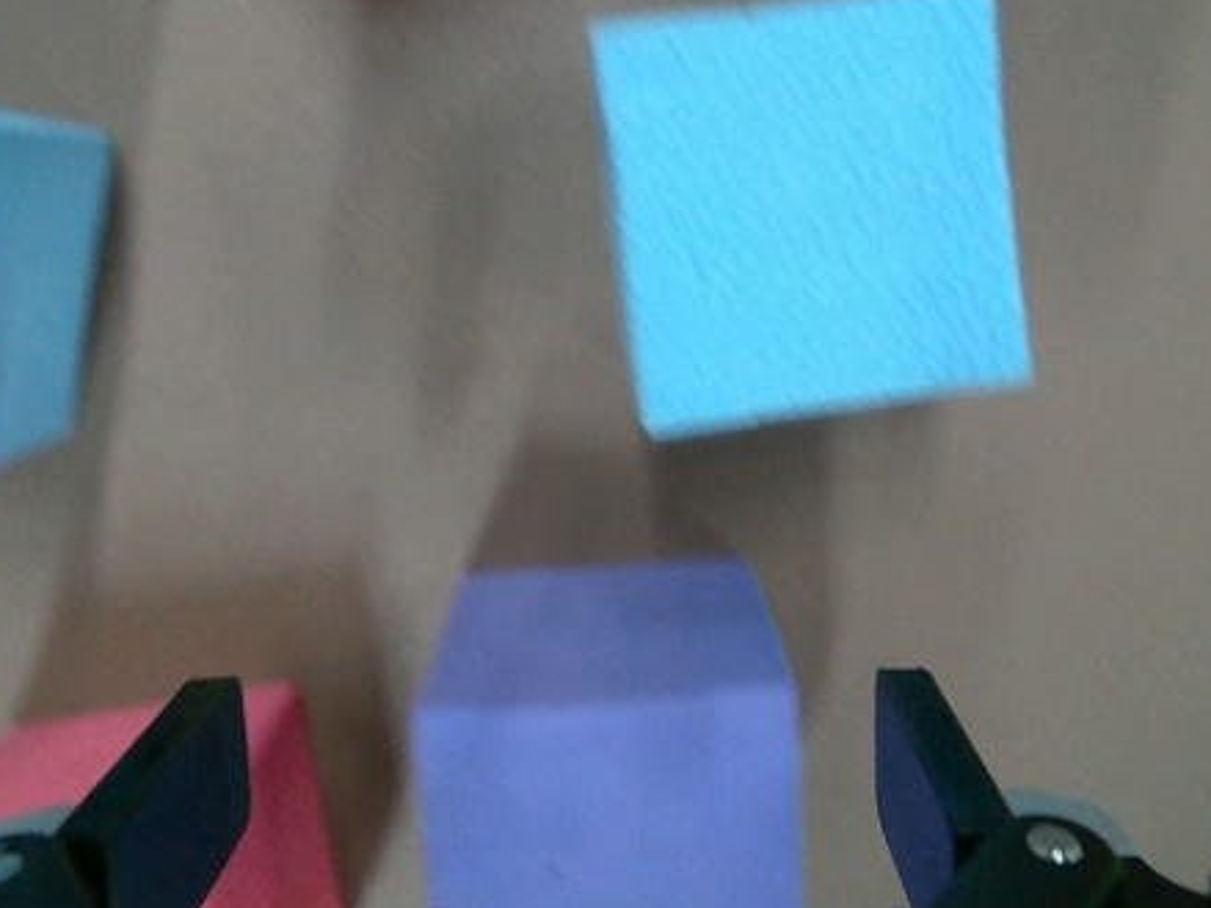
From the viewpoint of this photo, the purple block near 605,718 is 158 mm away.
A gripper closing on the light blue block near 812,194 needs an opening of about 58 mm.
In camera coordinates, the light blue block near 812,194 has a depth of 155 mm.
A straight line from the purple block near 605,718 to the light blue block near 812,194 would be 83 mm long.
